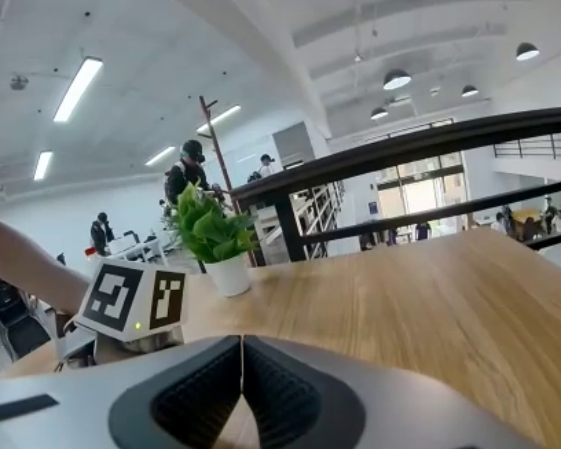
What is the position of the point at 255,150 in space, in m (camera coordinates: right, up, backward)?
(-0.674, 2.103, -5.699)

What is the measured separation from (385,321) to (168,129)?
6.875 meters

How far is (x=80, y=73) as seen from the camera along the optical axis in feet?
4.205

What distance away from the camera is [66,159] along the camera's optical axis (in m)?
3.694

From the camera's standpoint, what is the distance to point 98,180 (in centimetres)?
459.3

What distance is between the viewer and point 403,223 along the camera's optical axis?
0.622 m

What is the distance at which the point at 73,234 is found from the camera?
394.9 cm

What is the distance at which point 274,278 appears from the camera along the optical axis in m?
0.543

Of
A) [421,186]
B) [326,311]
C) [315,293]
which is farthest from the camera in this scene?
[421,186]

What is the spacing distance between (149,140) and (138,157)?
63.6 centimetres

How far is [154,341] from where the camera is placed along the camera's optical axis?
0.149 m

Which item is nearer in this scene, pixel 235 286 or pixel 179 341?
pixel 179 341

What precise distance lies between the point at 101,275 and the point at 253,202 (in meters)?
0.603

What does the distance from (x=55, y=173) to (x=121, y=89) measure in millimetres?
3229

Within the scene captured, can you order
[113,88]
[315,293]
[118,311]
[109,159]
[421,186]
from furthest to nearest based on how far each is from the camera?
[421,186]
[109,159]
[113,88]
[315,293]
[118,311]

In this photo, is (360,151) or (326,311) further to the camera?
(360,151)

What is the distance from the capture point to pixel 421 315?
261mm

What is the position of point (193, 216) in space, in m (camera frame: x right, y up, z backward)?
(-0.196, 0.020, -0.443)

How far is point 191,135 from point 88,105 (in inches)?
129.24

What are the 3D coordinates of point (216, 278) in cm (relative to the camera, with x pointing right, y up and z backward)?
(-14.8, -12.7, -46.2)

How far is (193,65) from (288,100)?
8.352ft

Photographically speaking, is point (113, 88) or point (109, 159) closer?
point (113, 88)

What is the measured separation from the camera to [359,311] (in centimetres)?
31.5
